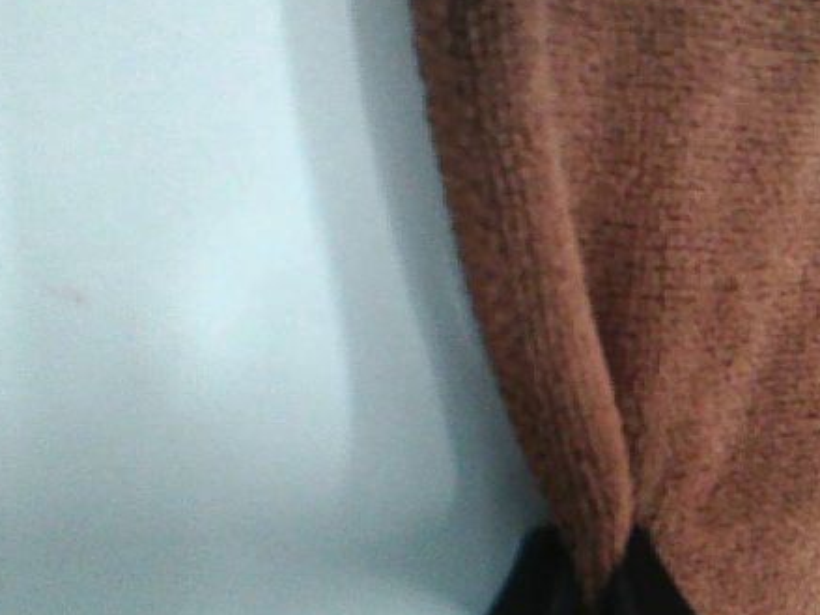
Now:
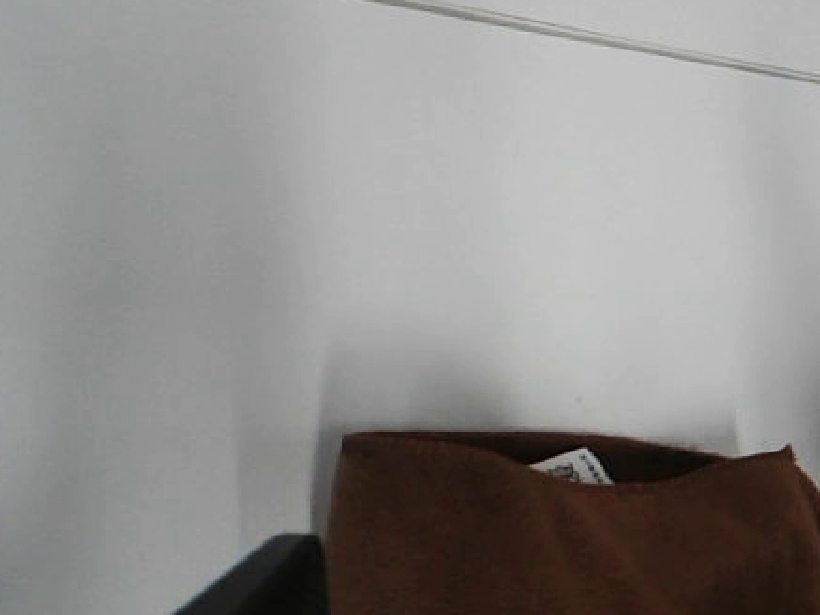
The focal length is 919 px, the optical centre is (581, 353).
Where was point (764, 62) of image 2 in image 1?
out of view
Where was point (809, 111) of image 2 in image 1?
out of view
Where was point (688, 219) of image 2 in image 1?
out of view
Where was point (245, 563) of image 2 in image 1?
on the gripper
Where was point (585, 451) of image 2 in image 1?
out of view
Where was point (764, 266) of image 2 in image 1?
out of view
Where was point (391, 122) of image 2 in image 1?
out of view
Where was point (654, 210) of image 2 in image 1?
out of view
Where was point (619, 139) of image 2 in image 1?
out of view
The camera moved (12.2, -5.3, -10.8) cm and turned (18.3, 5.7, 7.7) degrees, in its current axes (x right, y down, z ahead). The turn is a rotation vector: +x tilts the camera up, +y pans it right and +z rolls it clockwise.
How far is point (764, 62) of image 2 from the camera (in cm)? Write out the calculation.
Same point in image 1: out of view, so can't triangulate
Depth ~ 36.5 cm
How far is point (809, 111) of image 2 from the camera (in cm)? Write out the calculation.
Same point in image 1: out of view, so can't triangulate
Depth ~ 37.5 cm
